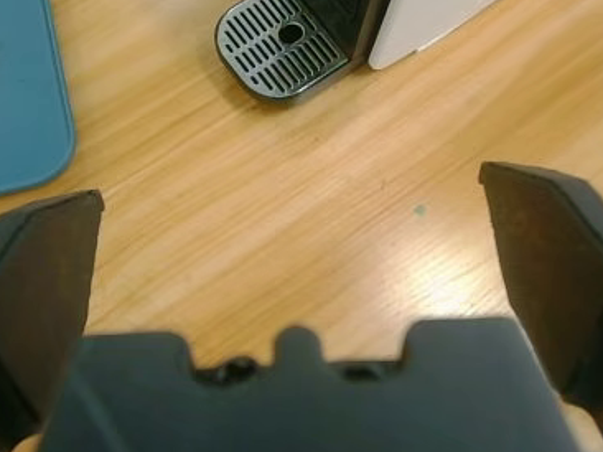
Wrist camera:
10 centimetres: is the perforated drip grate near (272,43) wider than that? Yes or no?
no
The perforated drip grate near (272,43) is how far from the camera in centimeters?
35.3 centimetres
